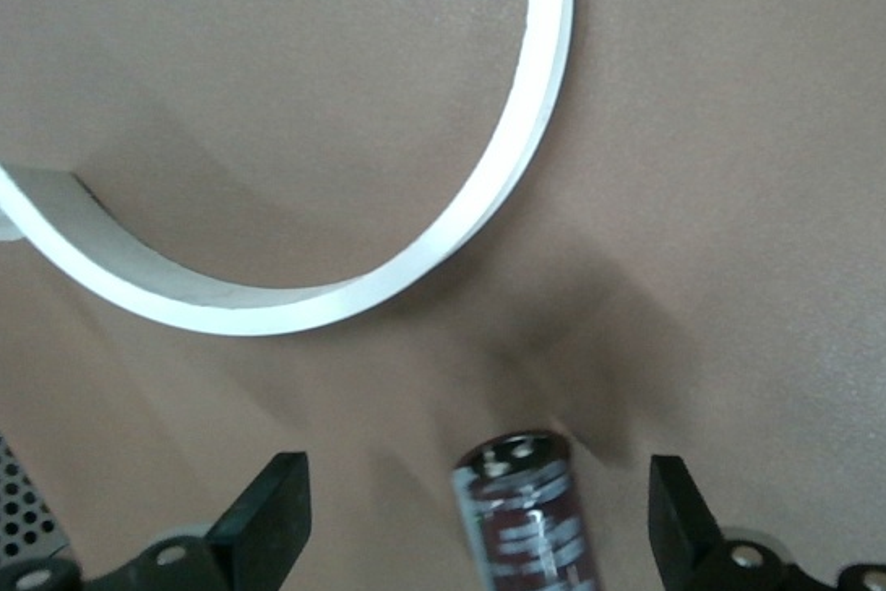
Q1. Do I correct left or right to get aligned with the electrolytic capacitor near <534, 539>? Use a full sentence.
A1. Relative to my fingers, the electrolytic capacitor near <534, 539> is on my right.

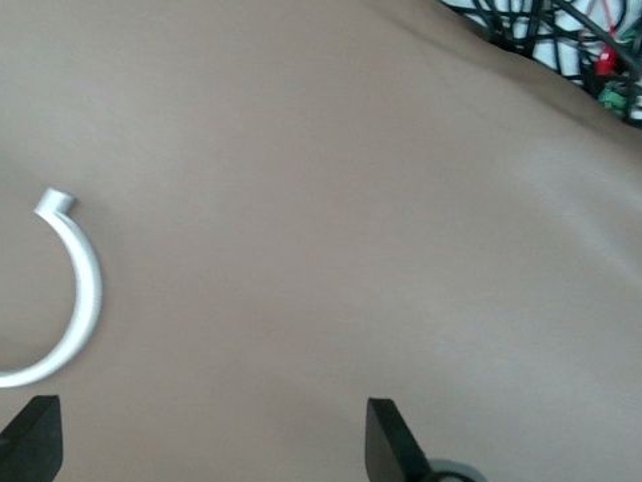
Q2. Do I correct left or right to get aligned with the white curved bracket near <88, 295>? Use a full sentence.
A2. Relative to my fingers, the white curved bracket near <88, 295> is on my left.

